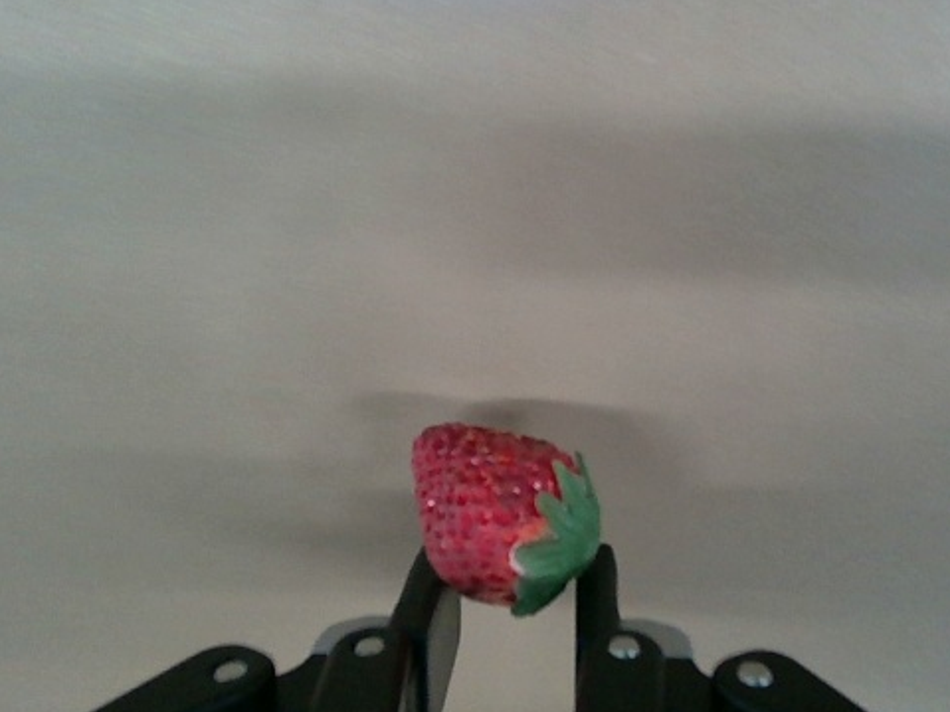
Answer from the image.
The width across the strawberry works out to 35 millimeters.
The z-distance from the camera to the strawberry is 140 millimeters.
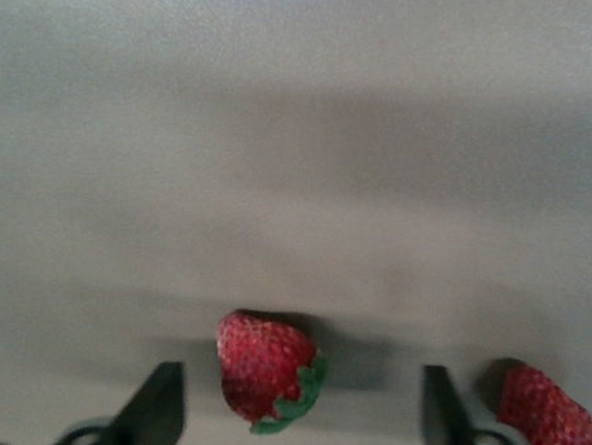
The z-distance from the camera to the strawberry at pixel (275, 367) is 146 millimeters.
